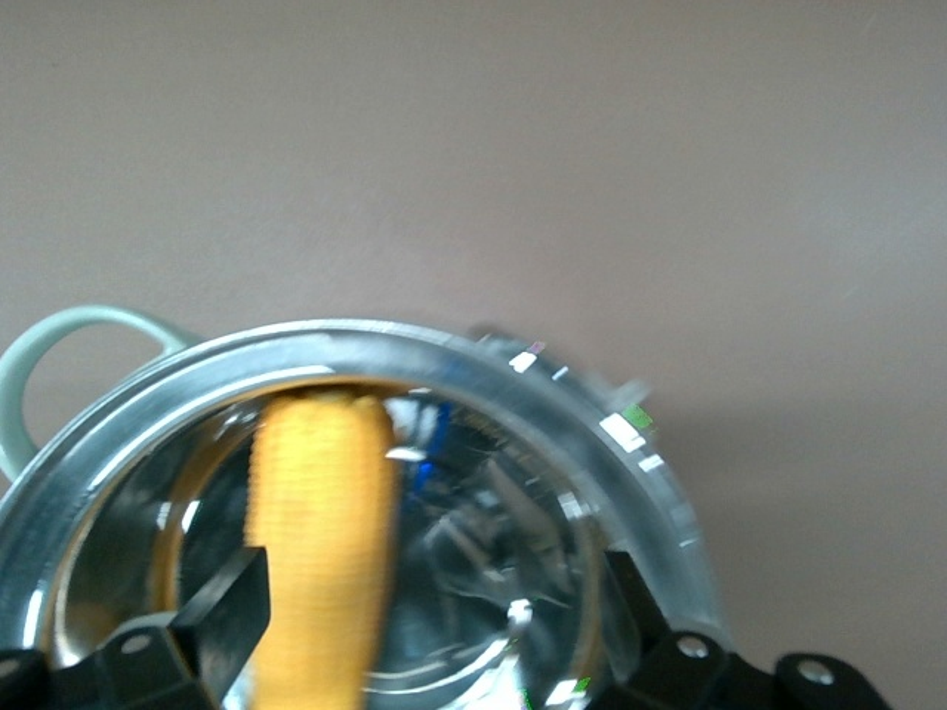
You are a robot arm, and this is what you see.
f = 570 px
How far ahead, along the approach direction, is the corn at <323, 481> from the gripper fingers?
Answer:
41 millimeters forward.
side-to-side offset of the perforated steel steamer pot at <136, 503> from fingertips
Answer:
About 111 millimeters left, I think.
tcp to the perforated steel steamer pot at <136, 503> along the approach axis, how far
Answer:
Around 42 millimeters to go.
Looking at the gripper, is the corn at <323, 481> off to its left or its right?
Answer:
Looks like left.
